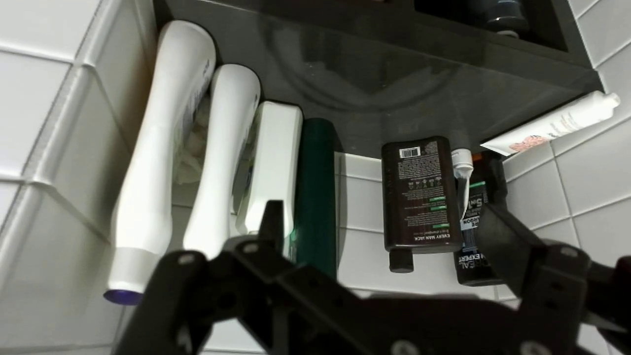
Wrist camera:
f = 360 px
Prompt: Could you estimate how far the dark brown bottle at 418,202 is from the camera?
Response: Close to 0.419 metres.

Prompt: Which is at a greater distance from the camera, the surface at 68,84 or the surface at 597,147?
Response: The surface at 597,147 is farther.

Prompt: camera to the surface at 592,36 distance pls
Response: Its depth is about 0.406 metres.

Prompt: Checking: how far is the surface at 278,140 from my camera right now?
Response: Maybe 0.377 metres.

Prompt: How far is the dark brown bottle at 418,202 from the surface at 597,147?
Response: roughly 0.188 metres

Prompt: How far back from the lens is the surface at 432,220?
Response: The camera is 0.407 metres from the surface at 432,220.

